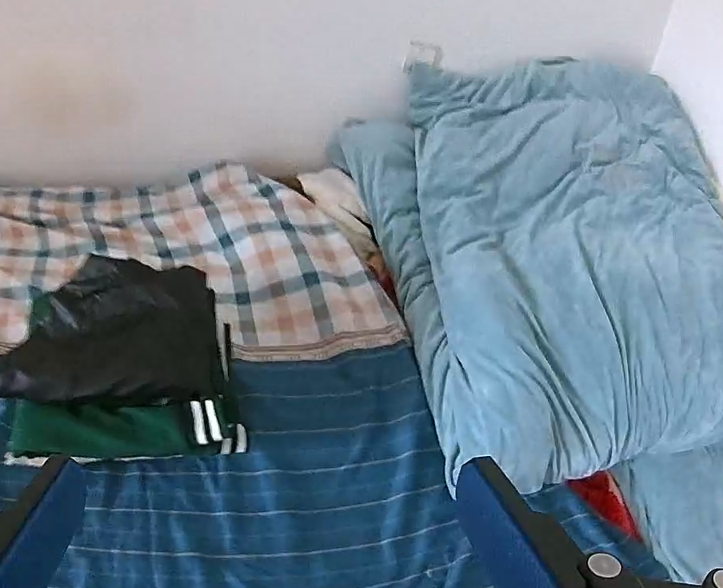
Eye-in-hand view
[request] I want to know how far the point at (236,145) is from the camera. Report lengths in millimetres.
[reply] ~1112 mm.
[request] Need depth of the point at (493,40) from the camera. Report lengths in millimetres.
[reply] ~1067 mm.
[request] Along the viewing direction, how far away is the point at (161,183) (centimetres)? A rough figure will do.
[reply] ~113 cm.
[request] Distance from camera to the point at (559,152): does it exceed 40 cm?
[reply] Yes.
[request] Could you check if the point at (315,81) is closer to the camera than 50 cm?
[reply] No.
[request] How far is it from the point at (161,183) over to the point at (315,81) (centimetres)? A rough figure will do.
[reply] ~45 cm.
